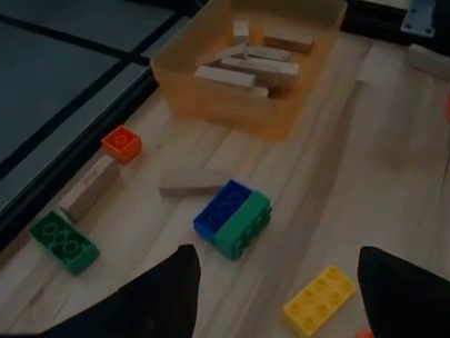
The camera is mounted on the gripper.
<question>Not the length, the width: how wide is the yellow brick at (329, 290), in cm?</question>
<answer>Around 3.2 cm.</answer>
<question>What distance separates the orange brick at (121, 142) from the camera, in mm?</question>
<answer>Around 411 mm.</answer>
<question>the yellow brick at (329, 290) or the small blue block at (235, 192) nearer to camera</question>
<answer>The yellow brick.</answer>
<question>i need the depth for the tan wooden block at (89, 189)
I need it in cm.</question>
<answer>Around 37.2 cm.</answer>
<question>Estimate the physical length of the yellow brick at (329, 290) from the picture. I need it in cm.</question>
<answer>Around 6.6 cm.</answer>
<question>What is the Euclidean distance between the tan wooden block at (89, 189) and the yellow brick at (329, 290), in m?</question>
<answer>Around 0.259 m.</answer>
